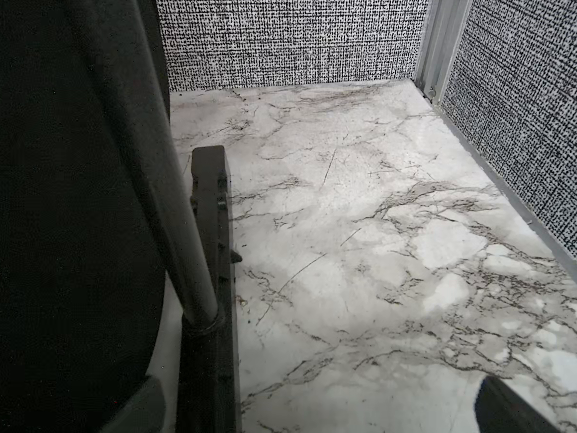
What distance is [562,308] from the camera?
0.627 ft

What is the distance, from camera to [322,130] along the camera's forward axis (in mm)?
349

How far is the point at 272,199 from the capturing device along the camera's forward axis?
0.278 m

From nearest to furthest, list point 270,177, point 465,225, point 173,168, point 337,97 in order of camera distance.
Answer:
point 173,168, point 465,225, point 270,177, point 337,97

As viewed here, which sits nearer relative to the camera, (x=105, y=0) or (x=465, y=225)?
(x=105, y=0)

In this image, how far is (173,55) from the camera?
1.362 ft

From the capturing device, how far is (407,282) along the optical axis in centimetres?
21.3

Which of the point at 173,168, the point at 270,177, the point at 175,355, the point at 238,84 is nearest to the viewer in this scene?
the point at 173,168

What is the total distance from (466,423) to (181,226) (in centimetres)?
16.2

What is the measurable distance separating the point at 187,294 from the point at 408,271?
0.145 metres

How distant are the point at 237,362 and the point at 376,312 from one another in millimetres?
87

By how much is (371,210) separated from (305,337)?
0.117 meters

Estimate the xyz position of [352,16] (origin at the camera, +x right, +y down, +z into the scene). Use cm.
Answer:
(8.3, -23.8, 40.5)

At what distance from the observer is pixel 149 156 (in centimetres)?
10.5

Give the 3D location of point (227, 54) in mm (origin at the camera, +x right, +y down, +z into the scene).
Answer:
(-75, -192, 421)

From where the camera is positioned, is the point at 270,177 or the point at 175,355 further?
the point at 270,177

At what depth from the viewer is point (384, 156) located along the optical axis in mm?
313

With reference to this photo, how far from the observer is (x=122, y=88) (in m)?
0.090

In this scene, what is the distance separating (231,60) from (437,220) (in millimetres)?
321

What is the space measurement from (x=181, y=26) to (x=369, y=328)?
0.382 meters

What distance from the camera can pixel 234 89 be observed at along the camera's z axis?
0.424m

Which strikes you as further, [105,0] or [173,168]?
[173,168]

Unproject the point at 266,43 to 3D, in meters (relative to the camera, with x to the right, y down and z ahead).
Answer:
(-0.026, -0.206, 0.416)
